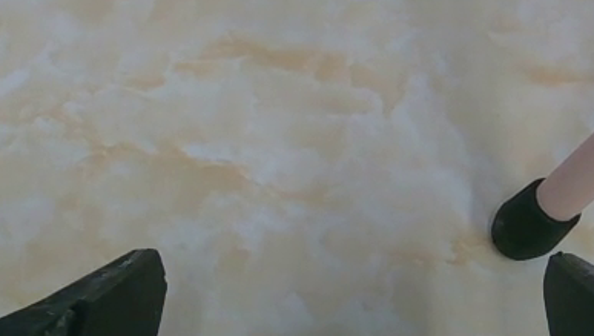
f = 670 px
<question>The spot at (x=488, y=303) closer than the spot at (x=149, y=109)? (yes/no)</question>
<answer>Yes.</answer>
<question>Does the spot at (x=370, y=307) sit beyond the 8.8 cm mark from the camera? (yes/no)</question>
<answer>Yes.</answer>
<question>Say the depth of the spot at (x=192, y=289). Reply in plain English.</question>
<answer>Estimated at 20.7 cm.</answer>
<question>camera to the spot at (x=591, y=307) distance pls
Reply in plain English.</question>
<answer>Depth: 11.4 cm.</answer>
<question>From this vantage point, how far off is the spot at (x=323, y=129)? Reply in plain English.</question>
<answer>I'd say 22.8 cm.</answer>
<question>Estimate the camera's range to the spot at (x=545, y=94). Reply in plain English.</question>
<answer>22.7 cm.</answer>
